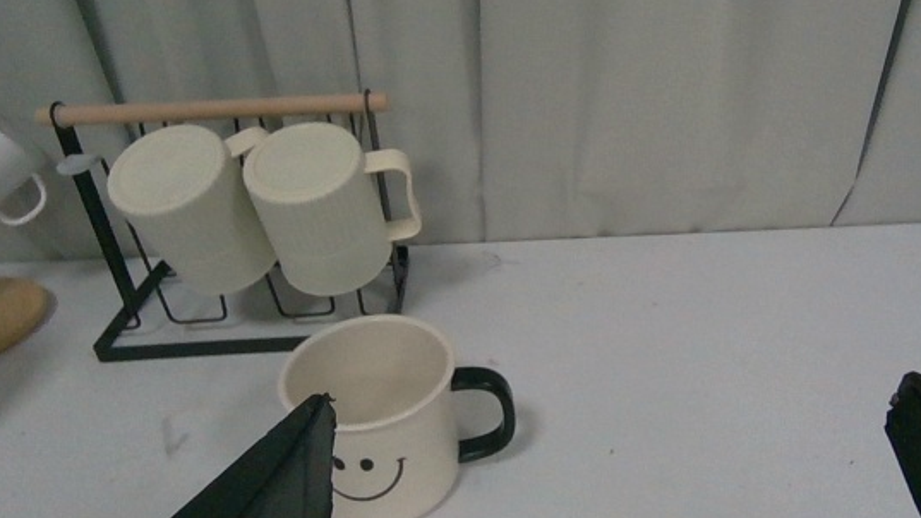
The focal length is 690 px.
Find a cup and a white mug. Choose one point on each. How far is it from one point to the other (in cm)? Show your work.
Cup: at (385, 366), depth ≈ 42.1 cm
White mug: at (175, 180), depth ≈ 41.9 cm
Offset across the image ≈ 17.3 cm
Depth offset = 42.1 − 41.9 = 0.2 cm
Total distance = √(offset across the image² + depth offset²) = √(17.3² + 0.2²) = 17.3 cm
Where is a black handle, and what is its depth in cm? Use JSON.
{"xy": [469, 378], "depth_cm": 38.0}
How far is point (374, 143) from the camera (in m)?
0.494
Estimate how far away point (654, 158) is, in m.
0.589
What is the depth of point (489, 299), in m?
0.564
